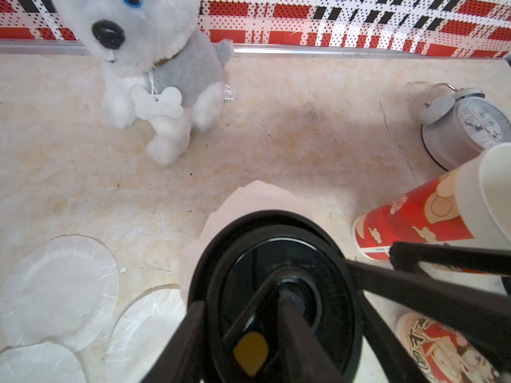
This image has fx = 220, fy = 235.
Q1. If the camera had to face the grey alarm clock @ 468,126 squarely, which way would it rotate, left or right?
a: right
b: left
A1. a

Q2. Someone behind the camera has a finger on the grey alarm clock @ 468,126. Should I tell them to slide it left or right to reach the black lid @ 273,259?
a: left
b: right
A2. a

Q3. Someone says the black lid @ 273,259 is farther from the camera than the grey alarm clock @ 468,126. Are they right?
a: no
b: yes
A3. a

